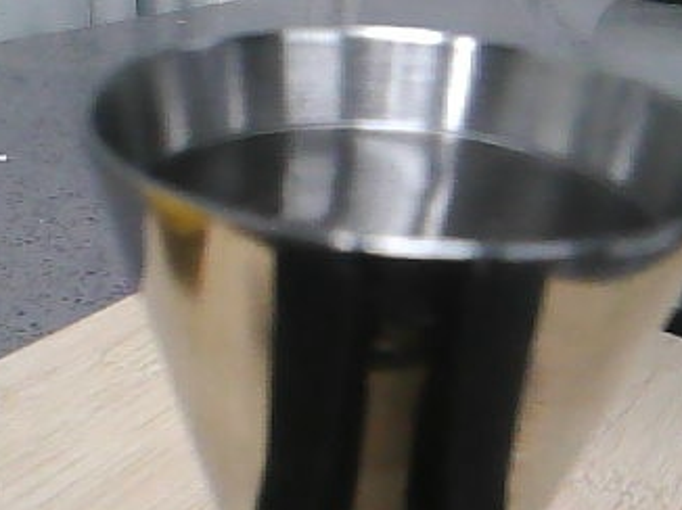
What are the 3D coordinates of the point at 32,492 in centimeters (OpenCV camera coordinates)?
(-6.4, 5.0, 21.6)

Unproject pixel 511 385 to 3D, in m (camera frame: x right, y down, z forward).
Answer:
(0.010, 0.008, 0.061)

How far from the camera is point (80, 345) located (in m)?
0.27

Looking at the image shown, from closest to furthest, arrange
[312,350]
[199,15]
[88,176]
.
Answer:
[312,350] → [88,176] → [199,15]

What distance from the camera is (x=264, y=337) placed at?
6.0 cm

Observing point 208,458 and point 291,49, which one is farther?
point 291,49

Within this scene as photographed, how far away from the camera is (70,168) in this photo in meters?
0.45

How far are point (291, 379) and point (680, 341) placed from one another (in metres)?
0.26

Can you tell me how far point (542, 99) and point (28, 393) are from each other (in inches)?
7.28

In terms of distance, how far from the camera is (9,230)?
1.251 feet

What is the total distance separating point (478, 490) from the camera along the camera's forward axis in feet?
0.22

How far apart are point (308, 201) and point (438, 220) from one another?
0.01 m

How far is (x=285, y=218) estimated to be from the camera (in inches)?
3.80

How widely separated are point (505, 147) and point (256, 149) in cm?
2.4

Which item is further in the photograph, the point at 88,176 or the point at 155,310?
the point at 88,176

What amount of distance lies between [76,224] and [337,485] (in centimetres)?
34.1

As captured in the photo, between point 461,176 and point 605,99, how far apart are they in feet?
0.05

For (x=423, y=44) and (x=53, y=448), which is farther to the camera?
(x=53, y=448)

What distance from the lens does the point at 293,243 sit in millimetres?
55

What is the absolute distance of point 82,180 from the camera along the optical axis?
17.13 inches

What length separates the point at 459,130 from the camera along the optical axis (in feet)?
0.33

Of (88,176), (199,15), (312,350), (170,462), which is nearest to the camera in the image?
(312,350)

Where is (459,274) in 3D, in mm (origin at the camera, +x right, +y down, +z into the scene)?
(6, 1, 55)
